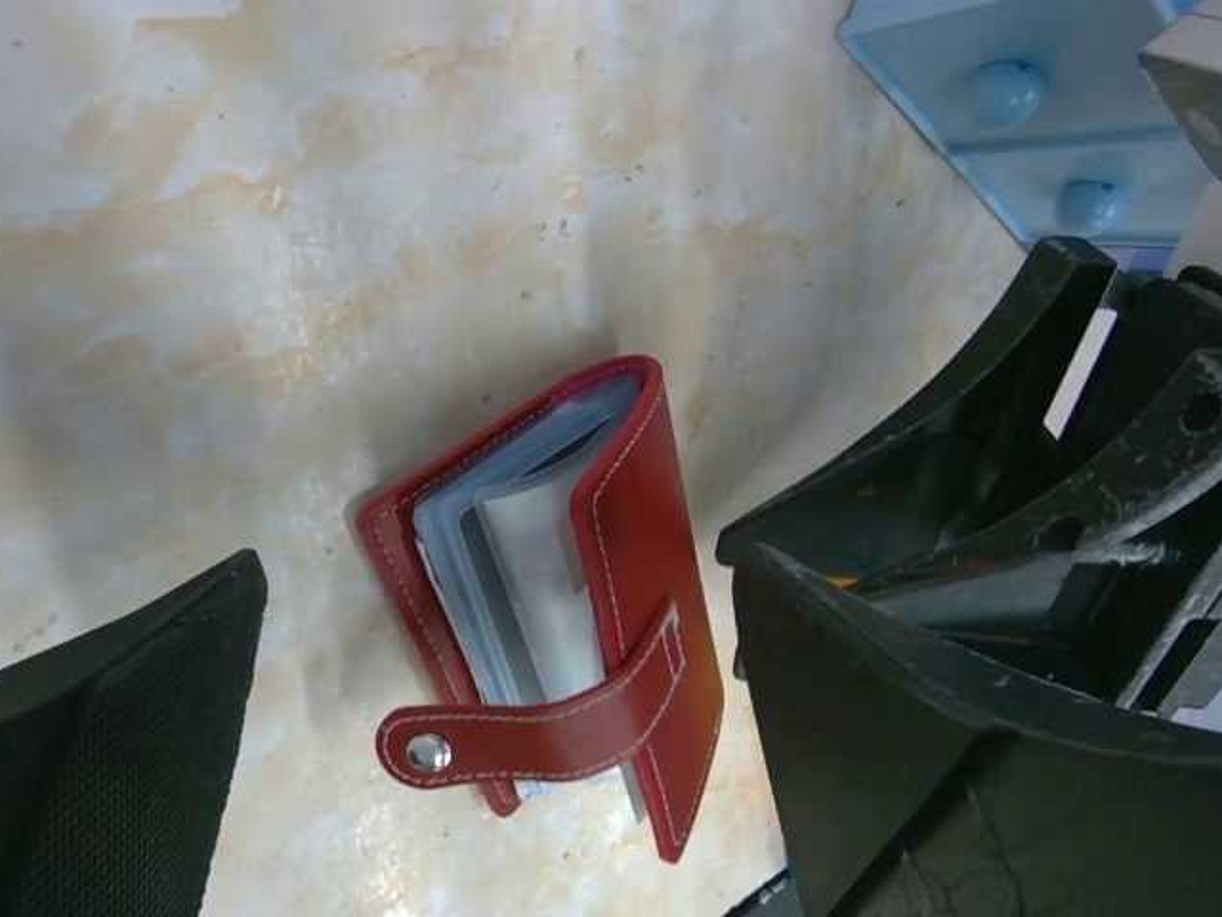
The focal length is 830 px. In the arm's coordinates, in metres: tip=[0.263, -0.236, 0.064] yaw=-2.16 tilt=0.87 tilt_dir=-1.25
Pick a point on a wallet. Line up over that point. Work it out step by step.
Wallet: pixel (527, 543)
Spot straight below the gripper: (388, 509)
Offset right in the image ≈ 0.023 m
Offset up in the image ≈ -0.006 m
Image right, in the arm's axes = (cos(yaw), sin(yaw)) = (cos(-2.16), sin(-2.16)) = (-0.556, -0.831)
Image up, in the arm's axes = (-sin(yaw), cos(yaw)) = (0.831, -0.556)
Move = offset right * image right + offset up * image up = 0.023 * (-0.556, -0.831) + (-0.006) * (0.831, -0.556) = (-0.018, -0.016) m
New position = tip + move = (0.263, -0.236) + (-0.018, -0.016) = (0.245, -0.252) m
Distance to move = sqrt((-0.018)^2 + (-0.016)^2) = 0.024 m
Lined up before moving (within 0.02 m)? 0.024 >= 0.02, so no
